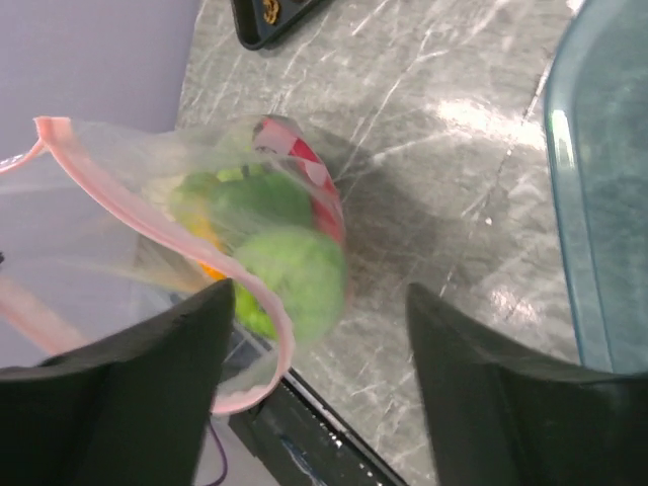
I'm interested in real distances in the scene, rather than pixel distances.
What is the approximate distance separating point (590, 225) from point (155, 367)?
0.285 m

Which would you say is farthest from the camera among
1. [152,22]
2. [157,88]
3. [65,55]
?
[157,88]

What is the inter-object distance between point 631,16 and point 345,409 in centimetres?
40.4

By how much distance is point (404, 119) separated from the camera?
360 millimetres

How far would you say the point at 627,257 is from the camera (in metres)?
0.256

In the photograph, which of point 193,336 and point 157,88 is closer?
point 193,336

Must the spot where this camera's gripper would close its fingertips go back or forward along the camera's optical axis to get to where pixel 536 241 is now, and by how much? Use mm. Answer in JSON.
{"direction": "forward", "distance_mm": 143}

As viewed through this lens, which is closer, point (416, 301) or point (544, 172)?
point (416, 301)

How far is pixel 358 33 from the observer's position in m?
0.389

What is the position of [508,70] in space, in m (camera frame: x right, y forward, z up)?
(0.134, 0.299, 0.129)

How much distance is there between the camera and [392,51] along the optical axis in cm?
36.5

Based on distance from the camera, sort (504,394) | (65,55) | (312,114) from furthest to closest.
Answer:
(65,55) > (312,114) > (504,394)

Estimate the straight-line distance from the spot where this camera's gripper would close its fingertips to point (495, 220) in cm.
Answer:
21.2

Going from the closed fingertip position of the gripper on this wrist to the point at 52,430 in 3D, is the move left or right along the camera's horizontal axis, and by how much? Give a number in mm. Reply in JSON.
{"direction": "left", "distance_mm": 35}

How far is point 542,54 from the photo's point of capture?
0.284 metres

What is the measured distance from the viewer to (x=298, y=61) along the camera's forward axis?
1.460ft

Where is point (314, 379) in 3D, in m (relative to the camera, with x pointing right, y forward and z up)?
(-0.020, 0.449, -0.156)

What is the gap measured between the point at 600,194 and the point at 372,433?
29.8cm

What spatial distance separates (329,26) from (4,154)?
0.458m

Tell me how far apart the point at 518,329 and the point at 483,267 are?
0.053 metres

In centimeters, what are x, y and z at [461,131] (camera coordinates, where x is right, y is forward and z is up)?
(10.6, 32.6, 9.0)

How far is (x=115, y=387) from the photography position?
0.070 metres

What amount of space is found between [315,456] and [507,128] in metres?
0.393

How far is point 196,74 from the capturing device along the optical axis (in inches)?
22.94

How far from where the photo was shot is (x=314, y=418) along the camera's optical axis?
449 millimetres

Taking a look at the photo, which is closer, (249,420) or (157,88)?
(249,420)

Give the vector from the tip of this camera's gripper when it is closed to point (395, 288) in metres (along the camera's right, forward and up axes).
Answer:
(0.065, 0.224, -0.026)
